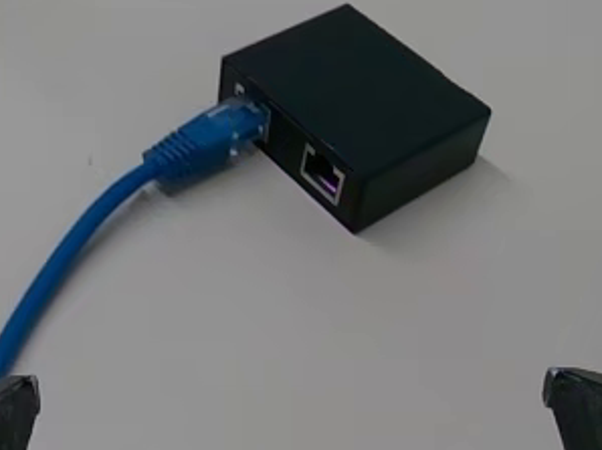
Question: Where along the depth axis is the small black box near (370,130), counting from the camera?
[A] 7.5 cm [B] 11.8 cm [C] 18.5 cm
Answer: [C] 18.5 cm

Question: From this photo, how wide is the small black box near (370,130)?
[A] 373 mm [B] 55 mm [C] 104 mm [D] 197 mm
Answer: [B] 55 mm

